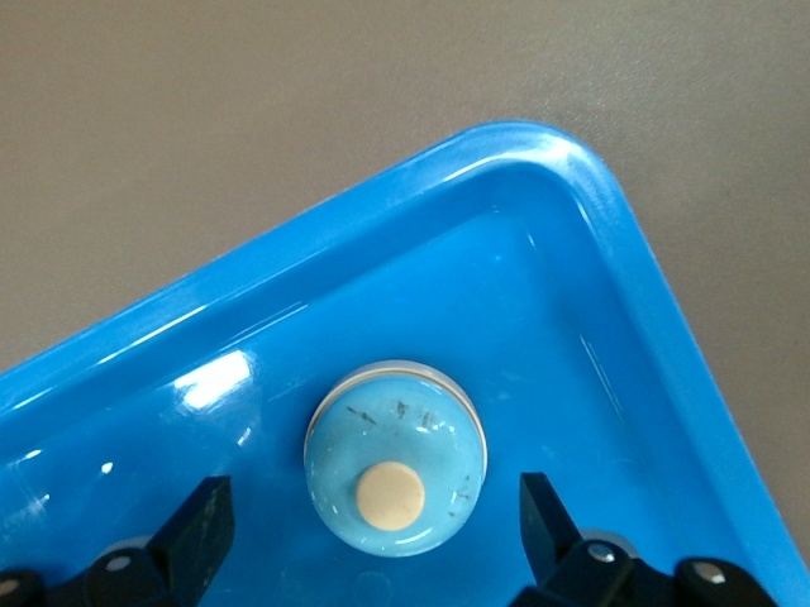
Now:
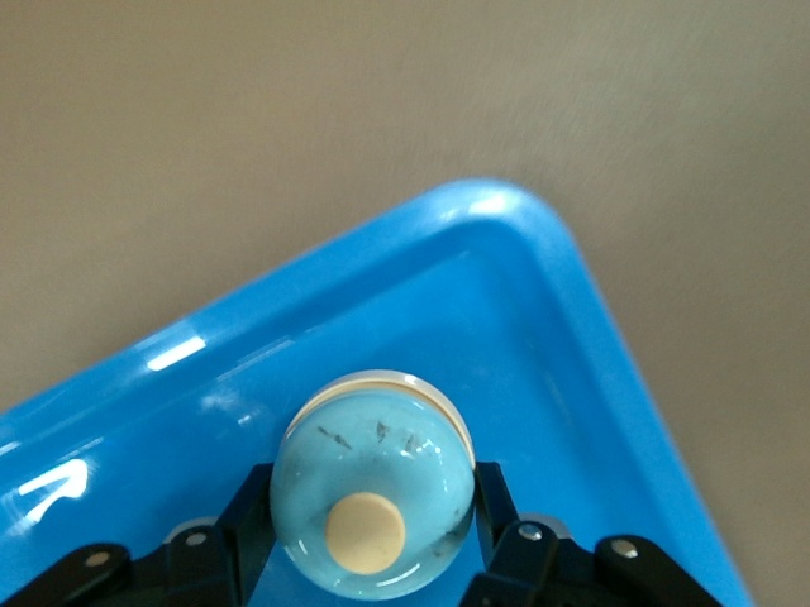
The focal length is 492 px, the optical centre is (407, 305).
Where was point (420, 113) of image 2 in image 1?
[444, 55]
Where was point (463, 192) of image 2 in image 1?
[495, 137]
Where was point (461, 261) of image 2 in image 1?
[489, 222]
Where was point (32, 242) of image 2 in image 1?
[20, 202]
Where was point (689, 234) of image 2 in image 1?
[751, 192]
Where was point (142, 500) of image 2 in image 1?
[140, 483]
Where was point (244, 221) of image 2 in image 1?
[249, 179]
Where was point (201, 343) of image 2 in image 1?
[198, 309]
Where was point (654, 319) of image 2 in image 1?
[709, 289]
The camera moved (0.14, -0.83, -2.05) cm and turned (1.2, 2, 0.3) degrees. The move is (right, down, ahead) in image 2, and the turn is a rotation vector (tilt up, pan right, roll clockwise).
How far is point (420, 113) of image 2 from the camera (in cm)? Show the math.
Match in image 1: (444, 55)
Lens distortion: small
Without the rotation = (444, 55) rotated by (-1.2, -2, -0.3) degrees = (425, 68)
Shift in y = 68 - 113 = -45 px
Pixels from centre = 68 - 305 = -237 px
Depth = (focal length · move down - pixels from centre · move ahead) / shift = (492 · (-0.83) - (-237) · (-2.05)) / (-45) = (-408.36 - 485.85) / (-45) = -894.21 / (-45) = 19.9 cm
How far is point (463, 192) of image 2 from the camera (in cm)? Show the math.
Match in image 1: (495, 137)
Lens distortion: small
Without the rotation = (495, 137) rotated by (-1.2, -2, -0.3) degrees = (476, 149)
Shift in y = 149 - 192 = -43 px
Pixels from centre = 149 - 305 = -156 px
Depth = (focal length · move down - pixels from centre · move ahead) / shift = (492 · (-0.83) - (-156) · (-2.05)) / (-43) = (-408.36 - 319.8) / (-43) = -728.16 / (-43) = 16.9 cm
